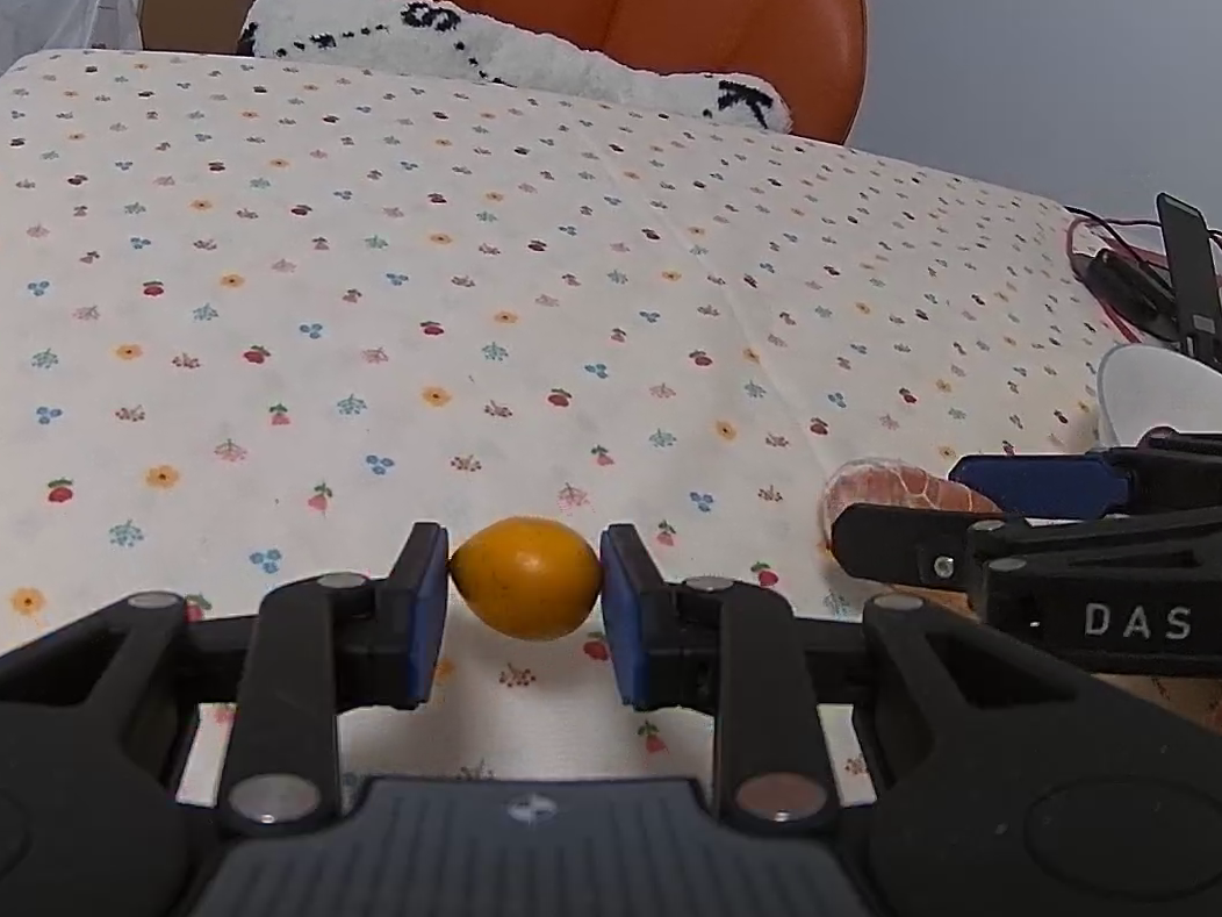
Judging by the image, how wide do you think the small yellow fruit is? ~0.023 meters
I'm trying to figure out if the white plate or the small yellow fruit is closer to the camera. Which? the small yellow fruit
